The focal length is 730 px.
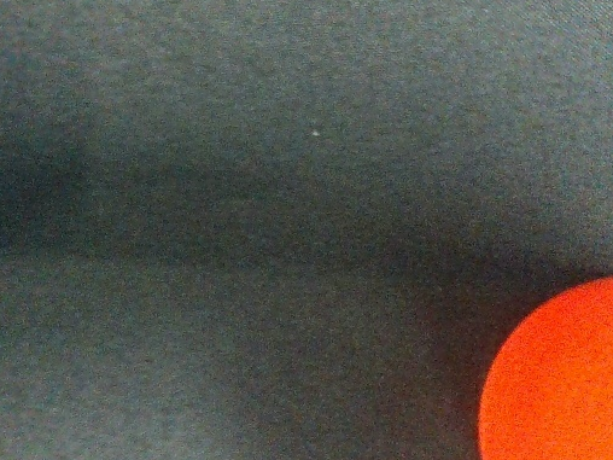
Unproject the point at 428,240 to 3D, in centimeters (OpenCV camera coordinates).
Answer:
(2.5, 0.2, 14.8)

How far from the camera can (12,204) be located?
147 mm

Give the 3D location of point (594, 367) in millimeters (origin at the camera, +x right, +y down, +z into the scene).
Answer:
(40, 19, 104)

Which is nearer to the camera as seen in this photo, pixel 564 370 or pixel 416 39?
pixel 564 370

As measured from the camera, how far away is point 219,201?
0.485 feet

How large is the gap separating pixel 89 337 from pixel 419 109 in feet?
0.265

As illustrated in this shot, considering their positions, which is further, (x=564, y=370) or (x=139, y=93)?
(x=139, y=93)

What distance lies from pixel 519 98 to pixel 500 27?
0.015 metres

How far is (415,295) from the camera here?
148 mm

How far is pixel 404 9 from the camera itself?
14.8 centimetres

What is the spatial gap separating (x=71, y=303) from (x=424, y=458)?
0.077 m

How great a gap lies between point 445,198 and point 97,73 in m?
0.075

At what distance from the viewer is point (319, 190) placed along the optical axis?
0.486ft

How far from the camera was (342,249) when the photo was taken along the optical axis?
0.486 feet

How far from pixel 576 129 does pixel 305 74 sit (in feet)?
0.180

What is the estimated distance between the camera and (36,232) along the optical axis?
0.147 metres

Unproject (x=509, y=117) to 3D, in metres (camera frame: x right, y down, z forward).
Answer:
(0.040, -0.022, 0.148)

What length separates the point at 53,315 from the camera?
0.484 ft

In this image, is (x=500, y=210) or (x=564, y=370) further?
(x=500, y=210)

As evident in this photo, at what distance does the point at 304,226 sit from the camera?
148 millimetres
